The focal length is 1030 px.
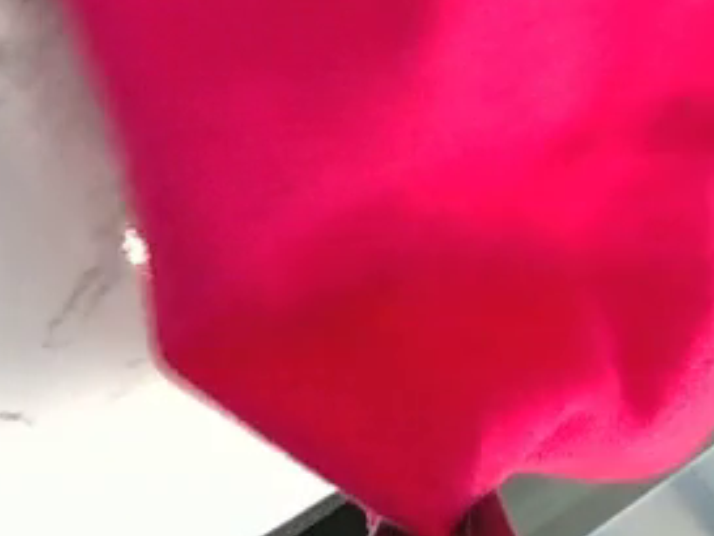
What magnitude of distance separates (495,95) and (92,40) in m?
0.05

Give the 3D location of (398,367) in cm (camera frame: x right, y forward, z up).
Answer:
(0.6, 13.9, -1.4)

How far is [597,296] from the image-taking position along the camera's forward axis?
157 millimetres

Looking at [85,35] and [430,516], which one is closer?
[85,35]

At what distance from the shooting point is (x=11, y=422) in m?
0.14

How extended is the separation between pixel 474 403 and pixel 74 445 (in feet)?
0.19

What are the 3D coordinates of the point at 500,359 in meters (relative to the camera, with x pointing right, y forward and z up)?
(0.021, 0.144, -0.013)

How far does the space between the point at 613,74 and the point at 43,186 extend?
8.1cm

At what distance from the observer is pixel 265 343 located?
137mm

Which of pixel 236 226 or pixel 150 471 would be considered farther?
pixel 150 471

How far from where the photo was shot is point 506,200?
0.491 ft

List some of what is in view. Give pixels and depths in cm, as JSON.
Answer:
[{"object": "cloth", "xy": [519, 132], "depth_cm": 14.3}]

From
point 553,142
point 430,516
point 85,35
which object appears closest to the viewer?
point 85,35

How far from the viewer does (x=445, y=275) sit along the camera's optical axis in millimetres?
147

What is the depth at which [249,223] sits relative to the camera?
0.412ft

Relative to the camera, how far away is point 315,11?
0.11 metres

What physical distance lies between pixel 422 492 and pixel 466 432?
0.036 feet

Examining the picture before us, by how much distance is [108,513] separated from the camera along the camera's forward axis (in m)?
0.17
